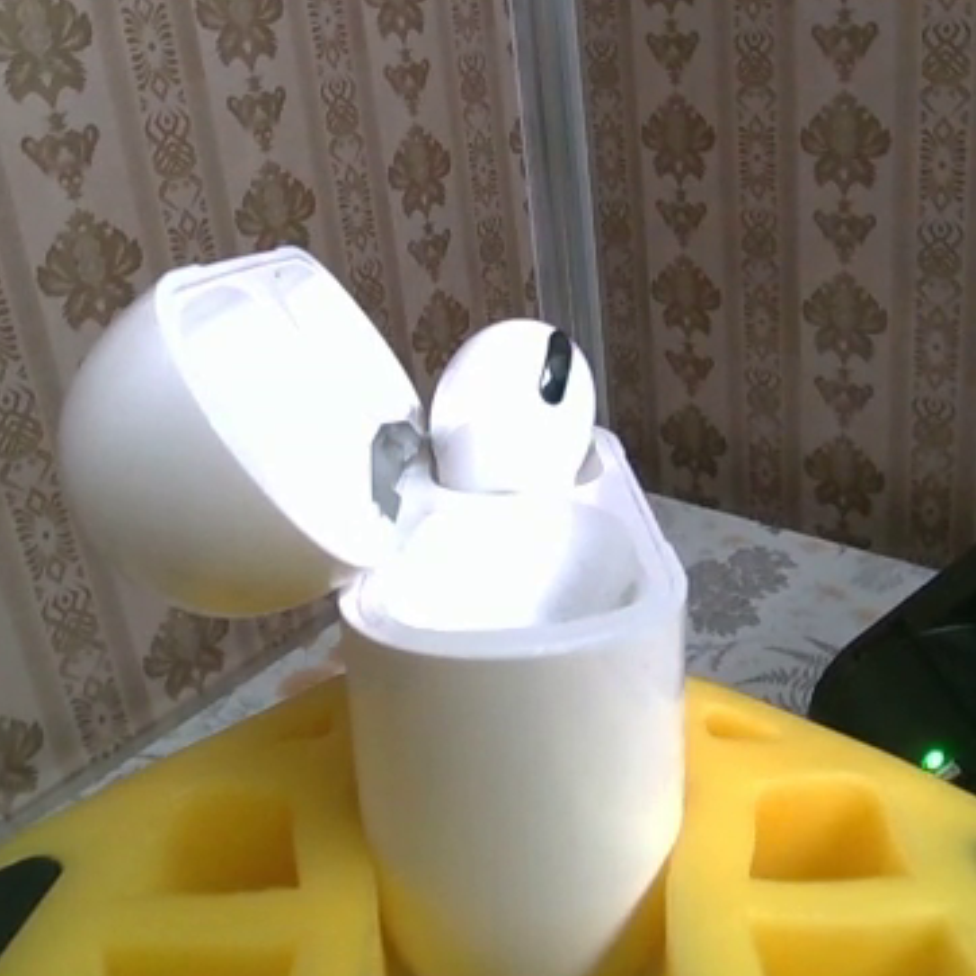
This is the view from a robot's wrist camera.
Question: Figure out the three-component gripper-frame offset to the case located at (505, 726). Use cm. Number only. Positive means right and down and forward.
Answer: [-0.1, -2.9, -2.7]

